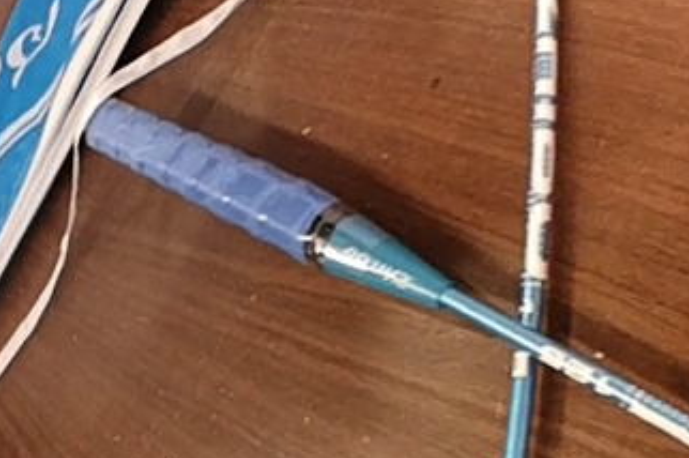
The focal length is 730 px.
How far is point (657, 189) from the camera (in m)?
0.20
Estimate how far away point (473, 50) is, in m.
0.25
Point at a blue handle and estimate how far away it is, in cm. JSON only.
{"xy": [281, 208], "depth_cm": 24.8}
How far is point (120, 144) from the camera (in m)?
0.31
